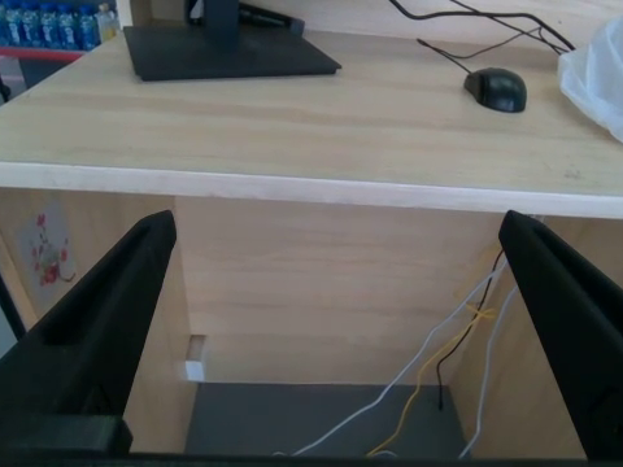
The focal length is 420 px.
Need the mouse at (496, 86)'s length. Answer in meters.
0.063 m

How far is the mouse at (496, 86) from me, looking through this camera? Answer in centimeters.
42.4 cm

